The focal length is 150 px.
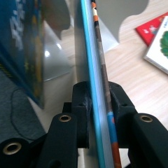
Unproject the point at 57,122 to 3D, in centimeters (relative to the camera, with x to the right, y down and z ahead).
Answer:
(-1.2, 1.7, 6.9)

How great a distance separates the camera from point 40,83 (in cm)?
28.4

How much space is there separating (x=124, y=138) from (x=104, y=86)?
0.096 feet

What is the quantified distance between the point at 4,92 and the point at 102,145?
1.00 metres

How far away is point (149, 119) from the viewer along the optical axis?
0.237 feet

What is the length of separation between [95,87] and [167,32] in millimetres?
458

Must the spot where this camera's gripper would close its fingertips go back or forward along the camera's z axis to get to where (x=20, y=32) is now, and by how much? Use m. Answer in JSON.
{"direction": "forward", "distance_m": 0.031}

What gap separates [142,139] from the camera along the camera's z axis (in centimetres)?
6.1

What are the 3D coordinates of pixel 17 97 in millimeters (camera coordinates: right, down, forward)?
(-414, 81, 945)

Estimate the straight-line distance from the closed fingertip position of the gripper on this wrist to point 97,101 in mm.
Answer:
32

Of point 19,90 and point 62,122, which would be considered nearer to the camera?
point 62,122

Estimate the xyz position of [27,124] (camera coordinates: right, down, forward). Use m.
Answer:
(-0.341, 0.248, 0.913)

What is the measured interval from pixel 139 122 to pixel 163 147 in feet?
0.05

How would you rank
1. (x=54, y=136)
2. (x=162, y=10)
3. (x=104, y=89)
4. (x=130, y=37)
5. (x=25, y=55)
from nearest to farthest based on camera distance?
(x=54, y=136)
(x=104, y=89)
(x=25, y=55)
(x=130, y=37)
(x=162, y=10)

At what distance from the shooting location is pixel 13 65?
12.1 cm

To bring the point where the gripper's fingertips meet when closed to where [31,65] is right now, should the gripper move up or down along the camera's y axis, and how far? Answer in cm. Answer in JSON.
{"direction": "up", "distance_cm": 3.2}

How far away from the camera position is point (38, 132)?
91.6 cm

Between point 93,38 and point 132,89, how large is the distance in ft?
1.08

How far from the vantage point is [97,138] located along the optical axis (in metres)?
0.07

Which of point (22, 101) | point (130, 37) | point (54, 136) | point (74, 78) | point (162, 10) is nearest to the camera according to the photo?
point (54, 136)

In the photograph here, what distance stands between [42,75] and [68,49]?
11.3 centimetres

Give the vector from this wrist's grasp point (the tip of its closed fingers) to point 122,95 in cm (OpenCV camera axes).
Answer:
(1.4, -0.1, -2.4)

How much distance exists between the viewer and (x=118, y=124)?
0.256 feet

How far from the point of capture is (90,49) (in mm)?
92

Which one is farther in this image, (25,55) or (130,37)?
(130,37)

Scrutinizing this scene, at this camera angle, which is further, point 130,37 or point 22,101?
point 22,101

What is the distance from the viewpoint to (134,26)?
1.508ft
